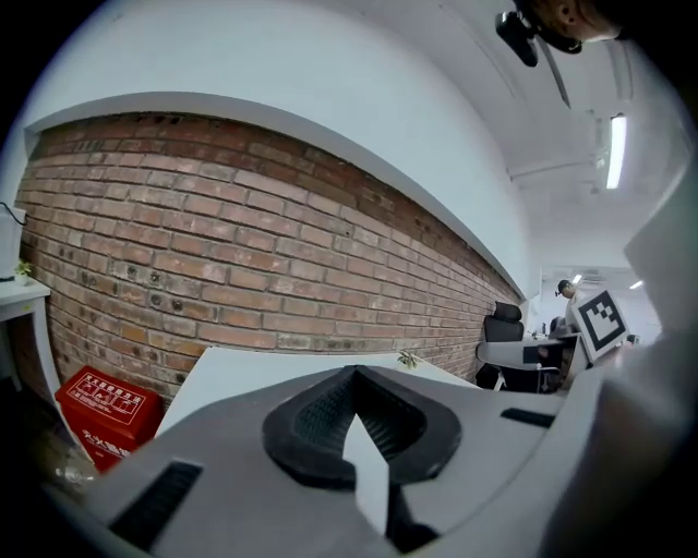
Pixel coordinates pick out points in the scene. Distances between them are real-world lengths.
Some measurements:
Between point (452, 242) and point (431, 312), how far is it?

43.8 cm

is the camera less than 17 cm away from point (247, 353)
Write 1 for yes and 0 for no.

0

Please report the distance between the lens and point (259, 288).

44.1 cm

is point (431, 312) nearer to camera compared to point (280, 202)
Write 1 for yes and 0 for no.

0

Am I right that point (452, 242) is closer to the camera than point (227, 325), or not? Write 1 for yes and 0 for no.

0

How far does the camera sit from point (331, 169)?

52.0 cm

